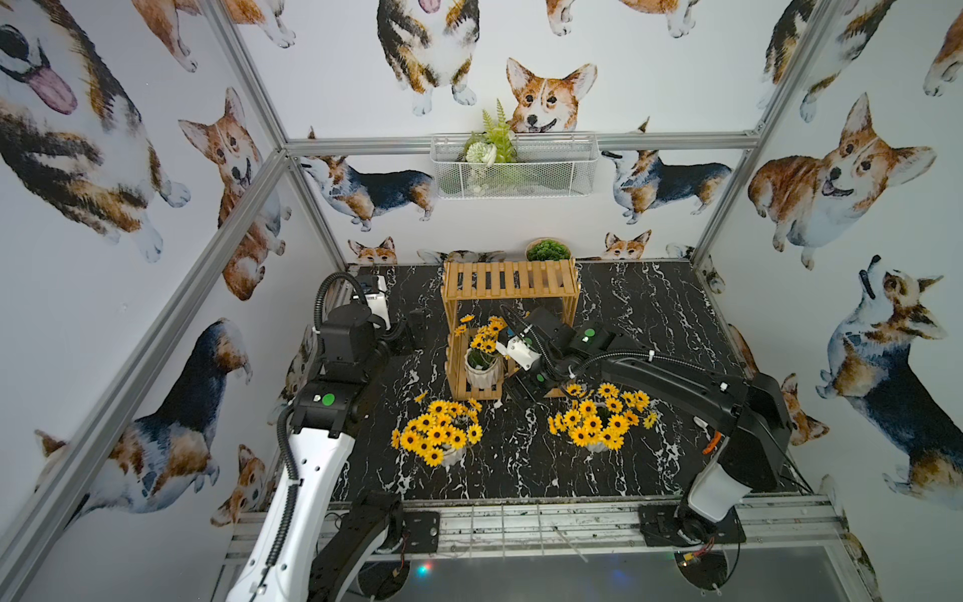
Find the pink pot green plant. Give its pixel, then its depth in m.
(542, 249), 1.111 m
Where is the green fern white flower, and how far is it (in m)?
(490, 146), 0.828 m
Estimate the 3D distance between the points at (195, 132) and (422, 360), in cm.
67.0
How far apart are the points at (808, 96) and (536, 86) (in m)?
0.60
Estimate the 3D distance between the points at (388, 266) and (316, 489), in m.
0.90
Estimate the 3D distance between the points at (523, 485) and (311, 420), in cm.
51.6
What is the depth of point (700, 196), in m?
1.10
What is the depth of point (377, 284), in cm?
61.2
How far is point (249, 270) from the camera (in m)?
0.81
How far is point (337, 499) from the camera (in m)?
0.80
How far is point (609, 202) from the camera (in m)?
1.11
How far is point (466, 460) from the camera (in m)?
0.85
